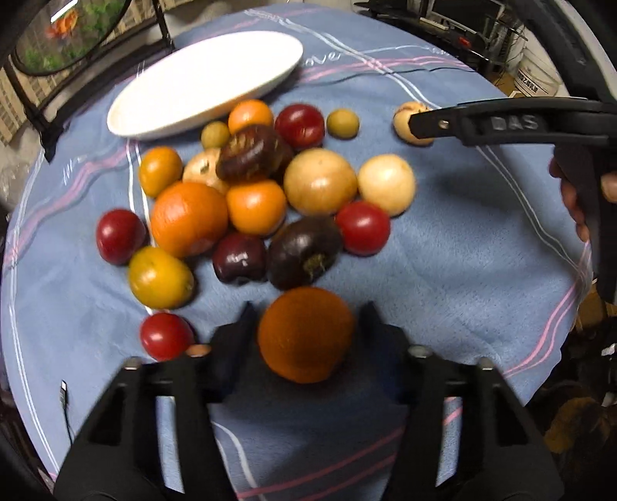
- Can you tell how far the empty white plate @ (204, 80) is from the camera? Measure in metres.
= 0.230
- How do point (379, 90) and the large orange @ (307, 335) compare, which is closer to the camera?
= large orange @ (307, 335)
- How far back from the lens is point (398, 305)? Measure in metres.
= 0.125
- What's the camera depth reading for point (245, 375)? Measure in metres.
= 0.111
